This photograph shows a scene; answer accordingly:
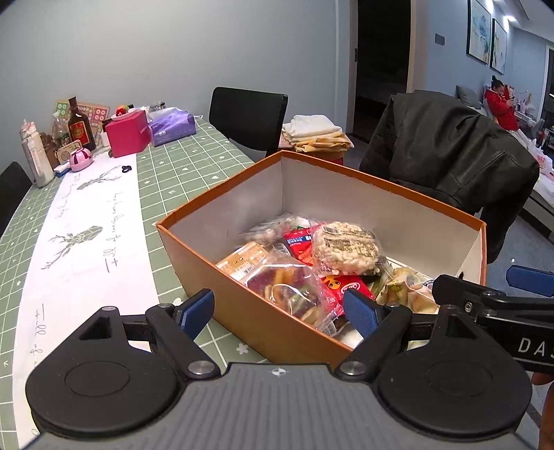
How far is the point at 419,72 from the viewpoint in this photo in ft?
5.453

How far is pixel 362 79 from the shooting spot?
253.9cm

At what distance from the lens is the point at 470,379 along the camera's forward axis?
4.4cm

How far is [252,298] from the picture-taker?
0.587ft

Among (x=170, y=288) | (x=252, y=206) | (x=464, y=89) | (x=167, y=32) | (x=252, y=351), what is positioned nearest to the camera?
(x=252, y=351)

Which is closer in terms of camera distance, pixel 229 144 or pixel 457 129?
pixel 457 129

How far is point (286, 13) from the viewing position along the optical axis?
3.013 ft

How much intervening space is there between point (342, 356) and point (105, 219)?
51.3cm

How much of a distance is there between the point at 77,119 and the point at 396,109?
1175 millimetres

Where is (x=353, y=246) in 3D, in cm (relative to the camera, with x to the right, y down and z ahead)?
(8.5, 1.8, 28.6)

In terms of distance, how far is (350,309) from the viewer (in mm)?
128

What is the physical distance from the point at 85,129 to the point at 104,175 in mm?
405

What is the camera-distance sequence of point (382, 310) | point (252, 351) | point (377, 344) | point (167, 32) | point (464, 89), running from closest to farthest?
point (377, 344)
point (382, 310)
point (252, 351)
point (167, 32)
point (464, 89)

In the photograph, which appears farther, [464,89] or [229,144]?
[464,89]

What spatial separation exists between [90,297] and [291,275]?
0.305 meters

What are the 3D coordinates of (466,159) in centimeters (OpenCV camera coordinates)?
(45.6, -17.4, 48.9)

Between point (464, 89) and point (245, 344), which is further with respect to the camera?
point (464, 89)

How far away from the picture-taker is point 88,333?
6.9cm

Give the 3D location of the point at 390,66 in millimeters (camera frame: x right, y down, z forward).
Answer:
(1114, -1639, 2024)

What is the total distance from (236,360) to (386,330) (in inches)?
8.36

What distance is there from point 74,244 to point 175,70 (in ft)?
2.811

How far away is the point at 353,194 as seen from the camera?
32.9 centimetres

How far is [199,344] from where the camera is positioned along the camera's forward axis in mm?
260
